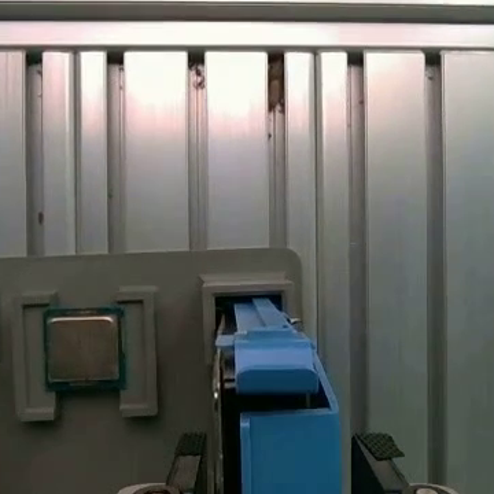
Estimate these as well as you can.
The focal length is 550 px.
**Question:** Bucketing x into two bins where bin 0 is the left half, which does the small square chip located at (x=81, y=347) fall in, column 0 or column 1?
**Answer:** Column 0.

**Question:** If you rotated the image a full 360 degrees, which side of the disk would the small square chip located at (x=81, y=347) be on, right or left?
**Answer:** Left.

